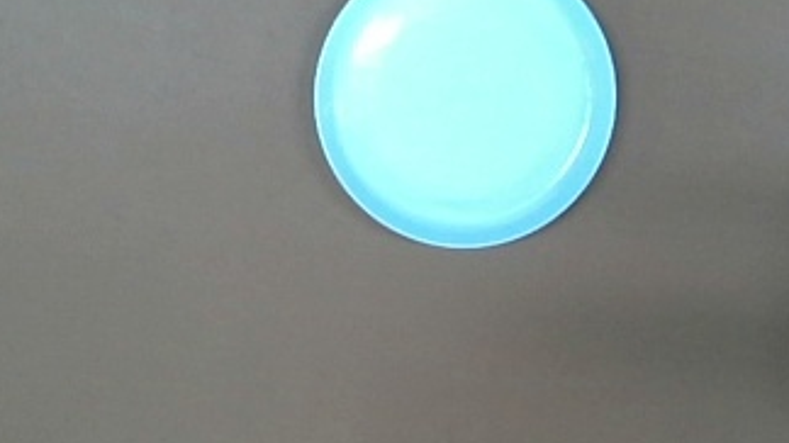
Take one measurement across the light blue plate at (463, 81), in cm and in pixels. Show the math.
True span ≈ 18.6 cm
Edges: (315, 97), (614, 97)
Span in pixels = 614 - 315 = 299 px
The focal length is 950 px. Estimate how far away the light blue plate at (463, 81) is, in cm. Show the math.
Depth = focal length · true span / span in pixels = 950 · 18.6 / 299 = 59.1 cm
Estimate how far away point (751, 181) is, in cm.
59.8
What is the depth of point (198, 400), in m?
0.636
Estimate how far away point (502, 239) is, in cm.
59.5
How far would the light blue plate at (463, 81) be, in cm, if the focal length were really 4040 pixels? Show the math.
Depth = focal length · true span / span in pixels = 4040 · 18.6 / 299 = 251.3 cm
